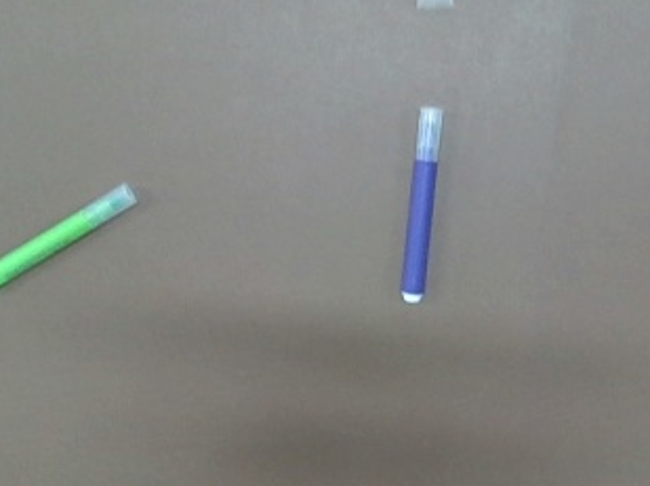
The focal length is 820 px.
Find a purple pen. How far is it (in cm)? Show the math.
Location: (432, 116)
Edges: (411, 301), (432, 109)
Span in pixels = sqrt((432 - 411)**2 + (301 - 109)**2) = 193 px
True span ~ 13.1 cm
Depth = focal length * true span / span in pixels = 820 * 13.1 / 193 = 55.7 cm
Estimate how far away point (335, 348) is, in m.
0.58
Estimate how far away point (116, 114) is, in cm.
55.7
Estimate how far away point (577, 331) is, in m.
0.57
